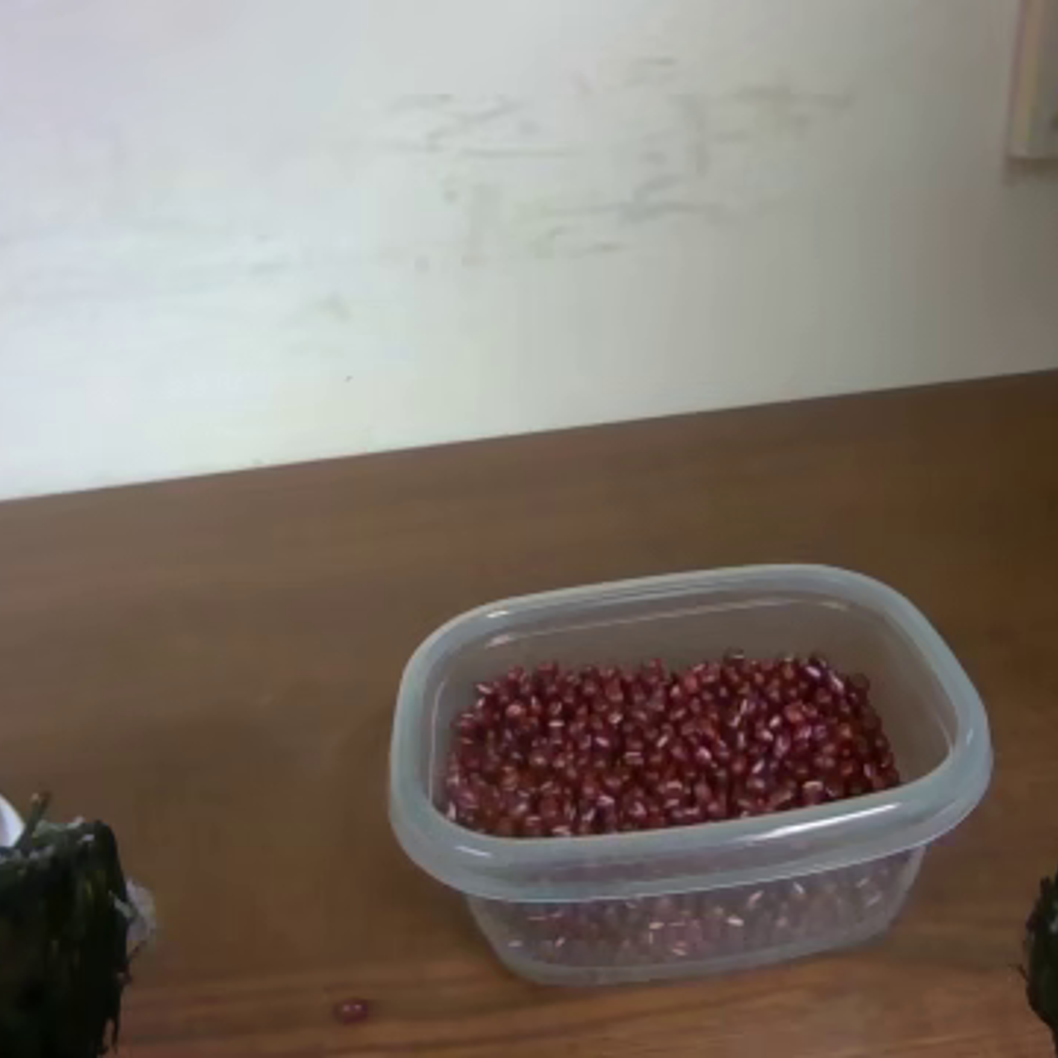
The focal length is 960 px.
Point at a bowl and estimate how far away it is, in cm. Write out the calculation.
Location: (800, 871)
Endpoints: (392, 813), (990, 735)
Size in pixels = √((990 − 392)² + (813 − 735)²) = 603 px
Real size ≈ 15.4 cm
Distance = focal length × real size ÷ size in pixels = 960 × 15.4 ÷ 603 = 24.5 cm
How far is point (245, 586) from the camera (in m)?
0.488
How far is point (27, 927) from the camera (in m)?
0.079
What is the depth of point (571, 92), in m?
0.535
